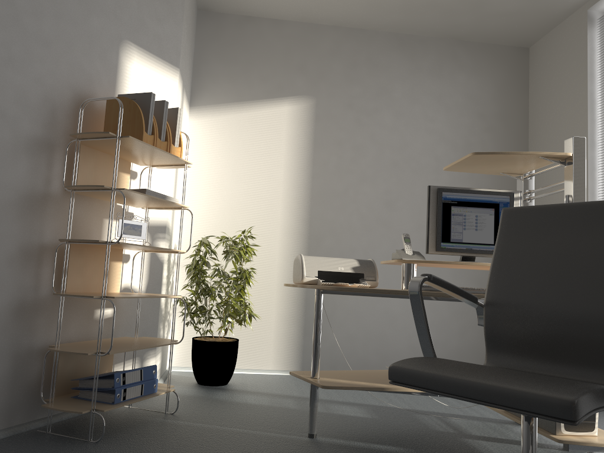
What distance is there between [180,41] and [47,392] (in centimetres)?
235

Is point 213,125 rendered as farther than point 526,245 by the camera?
Yes

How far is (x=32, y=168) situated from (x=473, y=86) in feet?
12.2

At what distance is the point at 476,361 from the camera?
14.6ft

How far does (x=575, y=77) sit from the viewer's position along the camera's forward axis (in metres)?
4.09

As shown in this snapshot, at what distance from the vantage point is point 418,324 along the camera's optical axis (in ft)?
5.14

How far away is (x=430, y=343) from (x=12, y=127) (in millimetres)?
2003

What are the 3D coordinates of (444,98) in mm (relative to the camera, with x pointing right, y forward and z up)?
(1263, 4639, 1138)

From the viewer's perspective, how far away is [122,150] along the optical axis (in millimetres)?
2699

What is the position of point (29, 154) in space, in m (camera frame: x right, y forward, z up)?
(-1.26, 2.42, 0.33)

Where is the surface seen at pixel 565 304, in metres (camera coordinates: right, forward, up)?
(0.79, 1.56, -0.23)

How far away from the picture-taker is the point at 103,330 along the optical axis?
2.89 m

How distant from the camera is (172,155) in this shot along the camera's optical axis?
276 cm

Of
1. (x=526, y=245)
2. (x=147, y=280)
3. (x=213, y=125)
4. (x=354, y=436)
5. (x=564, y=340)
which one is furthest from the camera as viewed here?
(x=213, y=125)

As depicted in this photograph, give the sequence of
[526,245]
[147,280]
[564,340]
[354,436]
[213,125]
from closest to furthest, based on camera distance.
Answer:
[564,340] < [526,245] < [354,436] < [147,280] < [213,125]

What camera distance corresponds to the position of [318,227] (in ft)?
14.4

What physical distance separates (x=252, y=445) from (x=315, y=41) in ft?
11.2

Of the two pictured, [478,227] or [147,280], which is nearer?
[478,227]

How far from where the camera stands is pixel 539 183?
448 cm

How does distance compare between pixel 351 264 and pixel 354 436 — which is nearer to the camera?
pixel 354 436

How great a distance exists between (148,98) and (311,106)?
2.01 m

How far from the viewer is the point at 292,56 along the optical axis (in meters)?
4.50

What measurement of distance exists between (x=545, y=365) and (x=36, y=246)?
7.20ft
